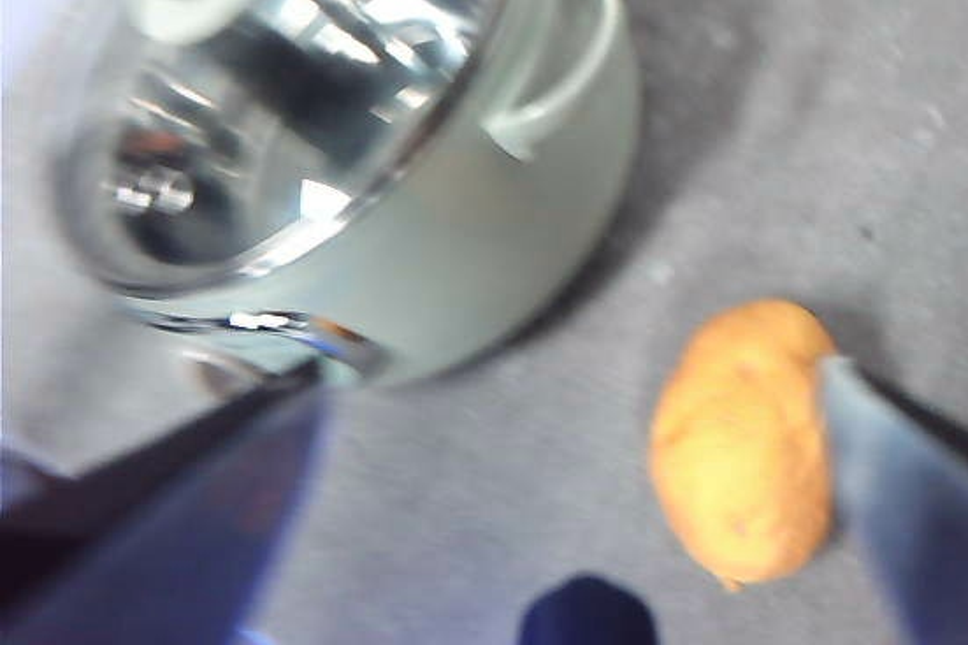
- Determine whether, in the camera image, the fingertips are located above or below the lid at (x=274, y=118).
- below
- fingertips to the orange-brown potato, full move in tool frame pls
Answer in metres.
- 0.053 m to the right, then 0.088 m down, then 0.096 m forward
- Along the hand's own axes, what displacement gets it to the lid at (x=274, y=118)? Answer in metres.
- 0.156 m to the left, then 0.027 m down, then 0.289 m forward
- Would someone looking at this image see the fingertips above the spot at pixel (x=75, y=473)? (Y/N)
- Y
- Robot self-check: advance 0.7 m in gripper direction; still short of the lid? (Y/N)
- N
